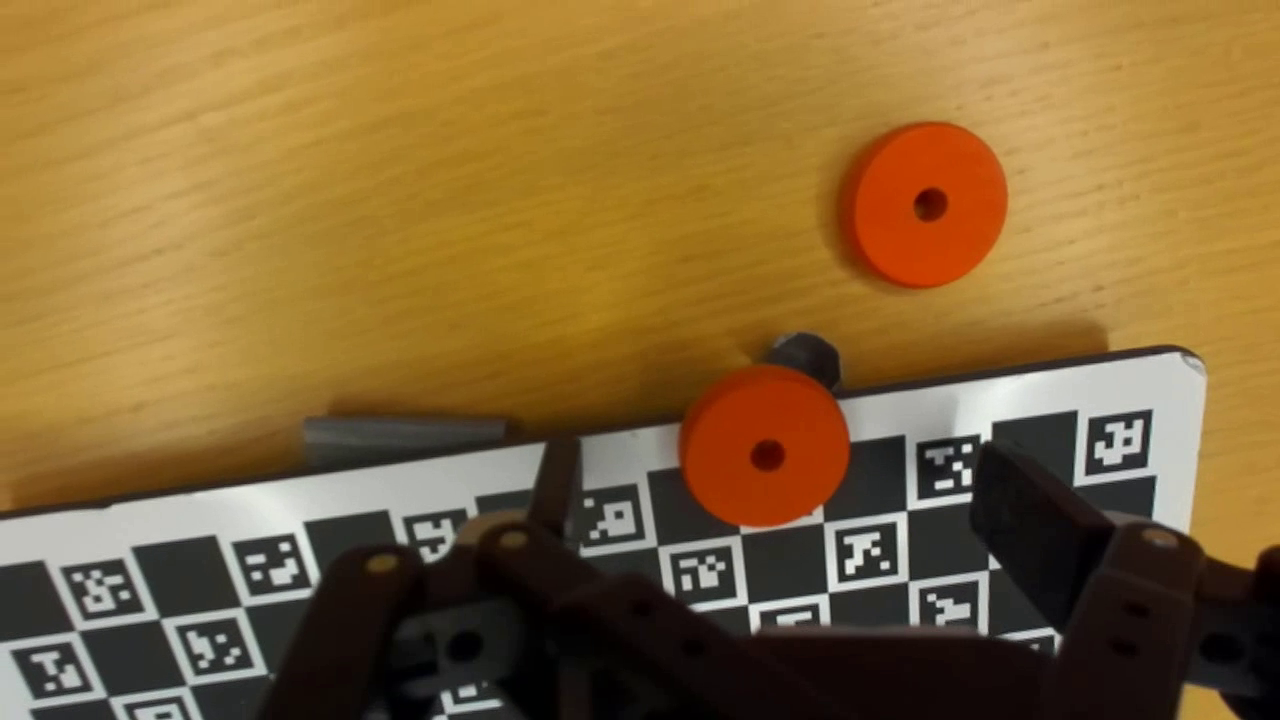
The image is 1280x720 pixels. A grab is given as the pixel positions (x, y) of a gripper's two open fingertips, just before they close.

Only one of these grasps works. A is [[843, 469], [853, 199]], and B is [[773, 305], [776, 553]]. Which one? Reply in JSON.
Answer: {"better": "B", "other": "slips"}

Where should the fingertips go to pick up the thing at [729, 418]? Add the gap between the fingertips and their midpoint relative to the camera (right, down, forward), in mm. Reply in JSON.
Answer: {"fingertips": [[640, 491], [881, 381]], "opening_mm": 59, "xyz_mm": [26, 16, 165]}

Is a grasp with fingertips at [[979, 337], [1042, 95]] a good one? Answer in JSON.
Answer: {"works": false, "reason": "slips"}

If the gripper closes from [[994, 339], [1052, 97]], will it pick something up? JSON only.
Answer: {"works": false, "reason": "slips"}

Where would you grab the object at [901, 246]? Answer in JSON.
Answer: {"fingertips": [[895, 328], [941, 75]]}

